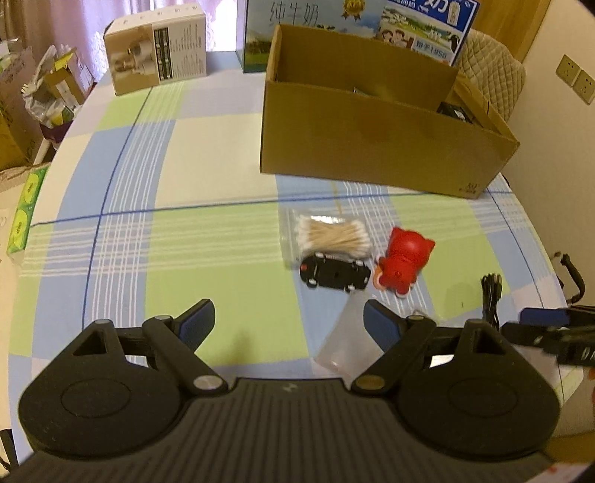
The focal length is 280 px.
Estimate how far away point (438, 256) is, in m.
0.299
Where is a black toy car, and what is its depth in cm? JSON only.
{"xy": [334, 273], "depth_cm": 25.6}
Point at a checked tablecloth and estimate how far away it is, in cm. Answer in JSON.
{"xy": [185, 242], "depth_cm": 27.0}
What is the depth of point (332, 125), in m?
0.262
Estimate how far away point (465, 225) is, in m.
0.332
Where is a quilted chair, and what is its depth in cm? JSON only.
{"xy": [490, 67], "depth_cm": 54.3}
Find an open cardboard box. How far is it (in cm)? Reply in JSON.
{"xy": [372, 148], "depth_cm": 28.8}
